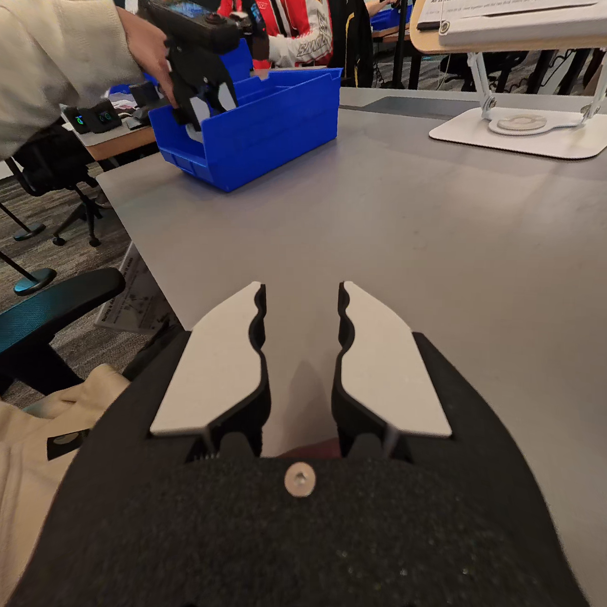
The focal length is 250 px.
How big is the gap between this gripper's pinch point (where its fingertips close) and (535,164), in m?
0.391

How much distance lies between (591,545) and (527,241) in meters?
0.227

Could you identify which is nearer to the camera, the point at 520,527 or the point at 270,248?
the point at 520,527

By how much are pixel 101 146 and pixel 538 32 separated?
796 mm

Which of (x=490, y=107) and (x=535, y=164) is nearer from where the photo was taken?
(x=535, y=164)

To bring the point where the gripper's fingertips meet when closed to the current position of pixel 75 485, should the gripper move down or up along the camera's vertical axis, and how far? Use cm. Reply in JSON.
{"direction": "down", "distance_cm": 4.6}

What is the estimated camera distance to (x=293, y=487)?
5.1 cm

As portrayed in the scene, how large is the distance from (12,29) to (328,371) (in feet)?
1.680

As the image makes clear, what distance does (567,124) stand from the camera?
14.63 inches

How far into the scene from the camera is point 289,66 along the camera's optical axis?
1095 millimetres

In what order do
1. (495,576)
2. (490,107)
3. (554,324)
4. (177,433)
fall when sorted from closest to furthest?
(495,576) → (177,433) → (554,324) → (490,107)

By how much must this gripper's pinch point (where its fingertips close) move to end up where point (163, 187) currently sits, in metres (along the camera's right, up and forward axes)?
(-0.262, 0.208, 0.334)

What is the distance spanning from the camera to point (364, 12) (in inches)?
47.00

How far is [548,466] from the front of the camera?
0.434 ft

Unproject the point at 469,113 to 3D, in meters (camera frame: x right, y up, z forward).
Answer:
(0.311, 0.355, 0.476)

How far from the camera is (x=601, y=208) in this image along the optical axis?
255 millimetres

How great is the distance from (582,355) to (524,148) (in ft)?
1.108

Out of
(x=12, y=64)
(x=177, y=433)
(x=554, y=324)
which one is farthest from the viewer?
(x=12, y=64)

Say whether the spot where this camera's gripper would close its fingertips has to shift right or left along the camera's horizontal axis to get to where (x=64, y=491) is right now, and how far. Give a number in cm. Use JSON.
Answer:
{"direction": "left", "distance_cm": 4.7}

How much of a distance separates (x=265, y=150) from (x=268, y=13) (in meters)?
1.158

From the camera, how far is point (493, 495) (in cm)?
5.1

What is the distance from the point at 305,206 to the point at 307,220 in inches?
1.44

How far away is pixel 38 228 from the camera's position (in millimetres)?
2254

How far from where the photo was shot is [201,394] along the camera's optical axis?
7.0 cm

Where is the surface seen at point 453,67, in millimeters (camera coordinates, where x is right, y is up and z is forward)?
(1179, 1855, 2002)

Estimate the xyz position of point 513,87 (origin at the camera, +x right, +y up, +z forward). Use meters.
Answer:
(1.700, 1.749, 2.064)

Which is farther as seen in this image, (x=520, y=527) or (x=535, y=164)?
(x=535, y=164)
